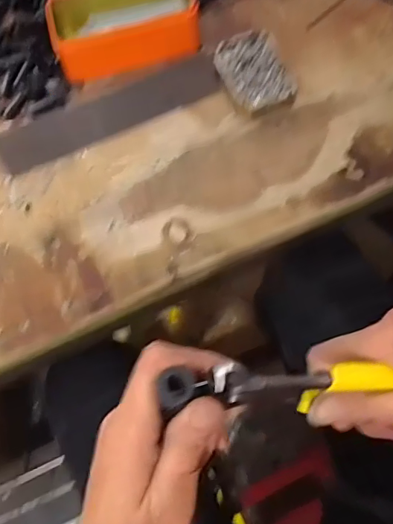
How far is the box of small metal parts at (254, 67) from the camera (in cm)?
46.6
